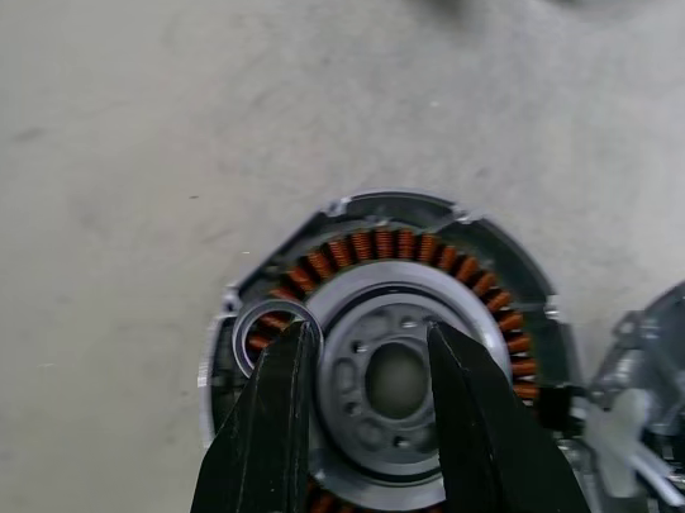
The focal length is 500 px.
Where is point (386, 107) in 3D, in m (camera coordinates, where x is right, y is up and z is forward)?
(0.013, 0.045, 0.150)

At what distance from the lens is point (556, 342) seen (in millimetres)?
121

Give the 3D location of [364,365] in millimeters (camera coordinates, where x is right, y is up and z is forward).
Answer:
(5, -24, 107)

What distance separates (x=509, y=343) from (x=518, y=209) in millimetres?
50

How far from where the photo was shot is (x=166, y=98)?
0.422 ft

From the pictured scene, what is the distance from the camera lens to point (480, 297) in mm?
123

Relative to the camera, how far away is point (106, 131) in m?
0.122

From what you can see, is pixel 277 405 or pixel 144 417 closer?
pixel 277 405

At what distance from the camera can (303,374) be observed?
8.0 cm

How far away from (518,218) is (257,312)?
0.089 metres

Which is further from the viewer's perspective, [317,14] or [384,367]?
[317,14]

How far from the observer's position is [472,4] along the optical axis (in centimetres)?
17.1

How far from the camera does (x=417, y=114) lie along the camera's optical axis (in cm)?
15.3

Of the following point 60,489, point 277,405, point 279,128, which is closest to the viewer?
point 277,405

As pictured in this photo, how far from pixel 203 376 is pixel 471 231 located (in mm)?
74

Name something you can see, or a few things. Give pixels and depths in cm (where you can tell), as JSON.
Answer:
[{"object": "motor housing", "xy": [403, 366], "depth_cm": 11.1}, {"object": "small silver ring", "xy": [258, 335]}]

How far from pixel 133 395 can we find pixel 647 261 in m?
0.158

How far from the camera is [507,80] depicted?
167 mm
